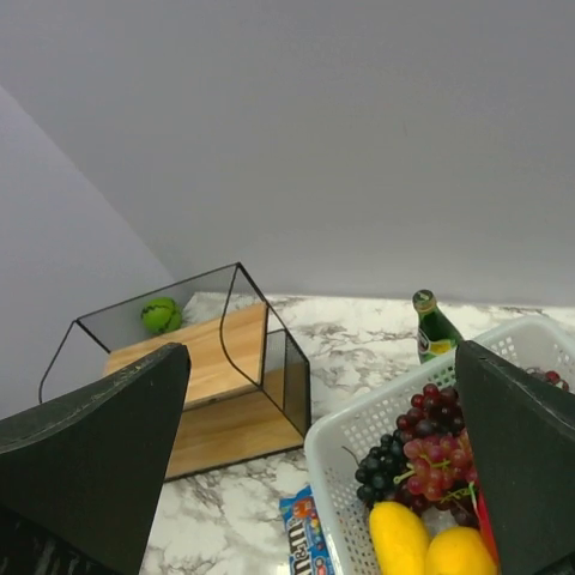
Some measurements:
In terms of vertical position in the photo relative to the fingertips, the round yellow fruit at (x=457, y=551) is further down.
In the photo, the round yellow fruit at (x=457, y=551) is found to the right of the gripper.
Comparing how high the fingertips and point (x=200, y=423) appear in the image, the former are higher.
